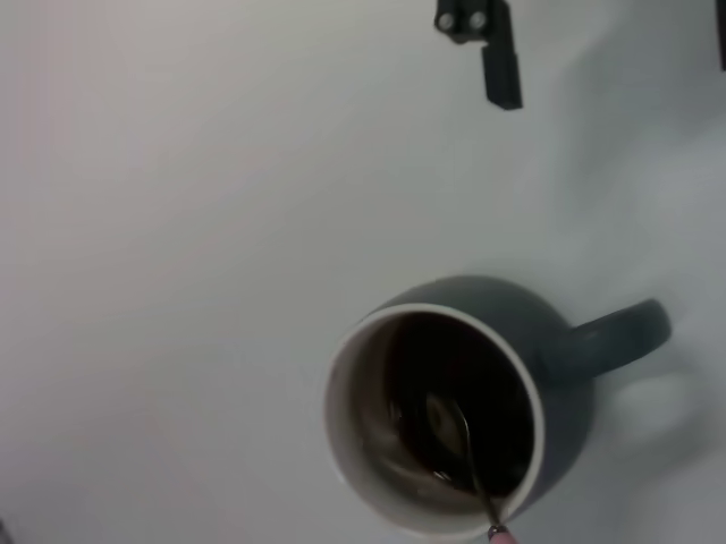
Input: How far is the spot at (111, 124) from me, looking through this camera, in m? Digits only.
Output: 0.40
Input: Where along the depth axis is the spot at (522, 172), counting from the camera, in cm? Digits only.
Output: 30
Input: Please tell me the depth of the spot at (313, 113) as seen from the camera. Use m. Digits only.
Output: 0.34
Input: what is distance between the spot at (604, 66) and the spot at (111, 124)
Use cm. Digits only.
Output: 27
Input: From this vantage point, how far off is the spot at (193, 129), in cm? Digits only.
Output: 37
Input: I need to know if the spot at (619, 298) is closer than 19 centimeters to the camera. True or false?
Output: False
